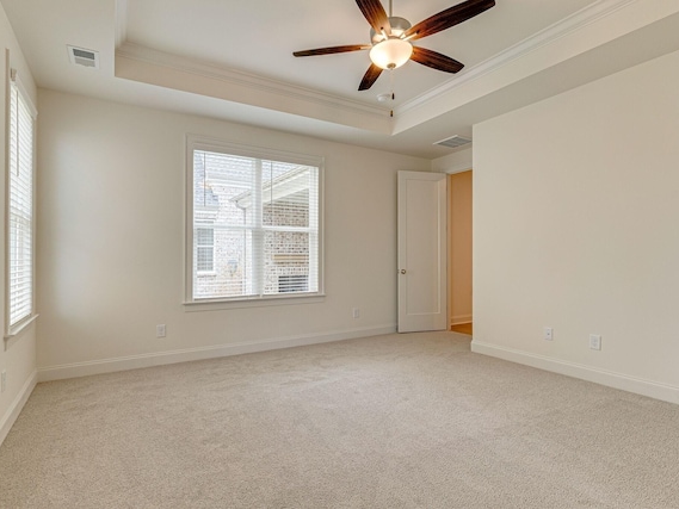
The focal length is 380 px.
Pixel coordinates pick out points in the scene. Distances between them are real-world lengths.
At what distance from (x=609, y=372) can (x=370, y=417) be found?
2212 mm

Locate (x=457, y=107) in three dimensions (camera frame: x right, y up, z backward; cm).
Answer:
(123, 153, -397)

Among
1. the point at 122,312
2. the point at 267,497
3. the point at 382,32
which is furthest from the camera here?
the point at 122,312

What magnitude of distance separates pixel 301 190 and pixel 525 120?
2636 mm

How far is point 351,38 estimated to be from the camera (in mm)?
3126

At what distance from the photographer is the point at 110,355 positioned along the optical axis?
3625 millimetres

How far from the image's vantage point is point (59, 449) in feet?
7.07

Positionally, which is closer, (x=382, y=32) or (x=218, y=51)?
(x=382, y=32)

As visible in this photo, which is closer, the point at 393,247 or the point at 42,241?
the point at 42,241

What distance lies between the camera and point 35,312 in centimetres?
324

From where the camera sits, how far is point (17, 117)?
263 cm

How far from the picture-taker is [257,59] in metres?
3.44

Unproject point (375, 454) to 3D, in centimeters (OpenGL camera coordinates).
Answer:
(20, -113, -214)

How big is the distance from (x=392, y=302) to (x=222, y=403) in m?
3.21

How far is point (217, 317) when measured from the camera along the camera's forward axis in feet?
13.8

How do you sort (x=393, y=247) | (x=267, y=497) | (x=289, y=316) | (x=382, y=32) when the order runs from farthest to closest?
(x=393, y=247) → (x=289, y=316) → (x=382, y=32) → (x=267, y=497)

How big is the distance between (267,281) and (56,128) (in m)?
2.58

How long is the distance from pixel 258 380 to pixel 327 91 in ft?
10.1

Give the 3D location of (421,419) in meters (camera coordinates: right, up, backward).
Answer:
(0.56, -1.13, -2.62)

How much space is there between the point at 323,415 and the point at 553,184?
121 inches

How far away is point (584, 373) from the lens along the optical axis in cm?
348

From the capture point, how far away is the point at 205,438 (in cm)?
231

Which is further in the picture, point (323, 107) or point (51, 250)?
point (323, 107)
